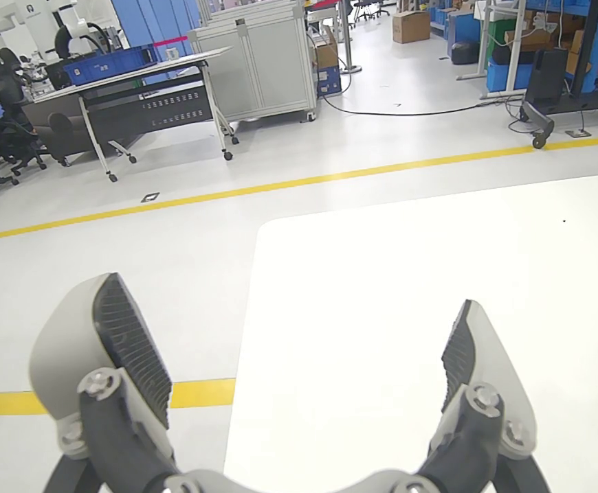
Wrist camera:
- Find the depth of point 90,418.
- About 0.07 metres
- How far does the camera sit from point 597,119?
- About 2.19 metres
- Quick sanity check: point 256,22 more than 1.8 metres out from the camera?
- Yes
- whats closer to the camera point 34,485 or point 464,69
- Point 34,485
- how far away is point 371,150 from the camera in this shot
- About 2.41 metres
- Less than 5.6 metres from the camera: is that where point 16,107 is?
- Yes
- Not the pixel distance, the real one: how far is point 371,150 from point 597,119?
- About 1.54 metres
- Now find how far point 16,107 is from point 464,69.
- About 4.62 metres
